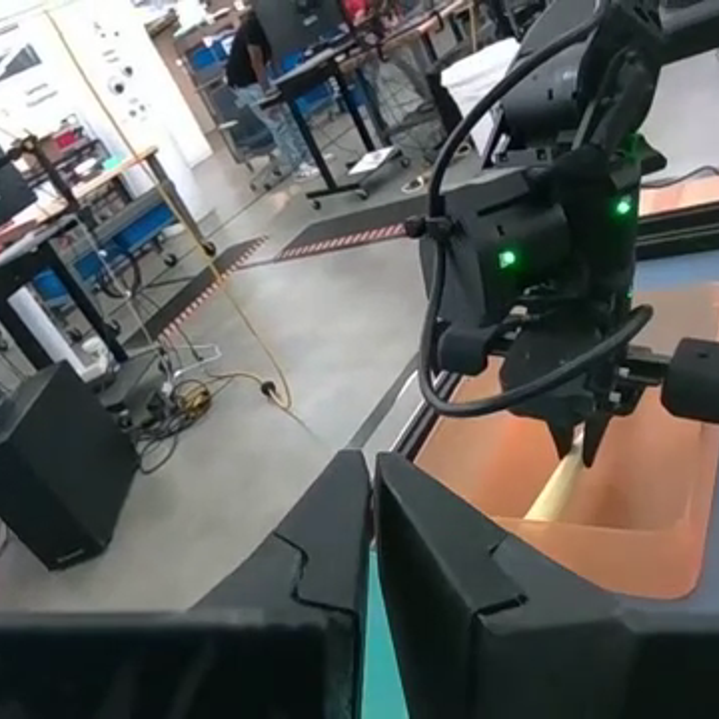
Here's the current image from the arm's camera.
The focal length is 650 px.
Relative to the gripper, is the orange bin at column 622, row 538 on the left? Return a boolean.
false
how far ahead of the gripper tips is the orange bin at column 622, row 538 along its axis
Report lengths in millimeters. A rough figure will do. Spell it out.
two hundred two millimetres
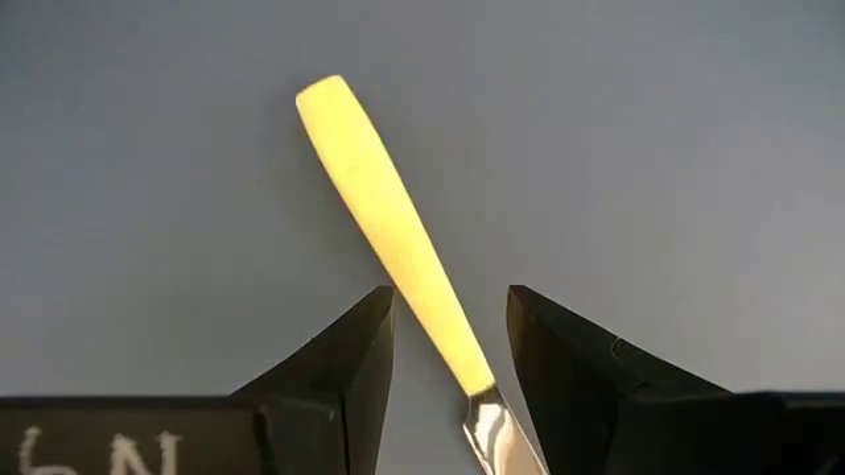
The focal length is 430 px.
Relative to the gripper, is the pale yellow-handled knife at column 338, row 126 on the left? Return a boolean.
true
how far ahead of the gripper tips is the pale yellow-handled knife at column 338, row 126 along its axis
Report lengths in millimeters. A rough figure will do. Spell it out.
forty-six millimetres
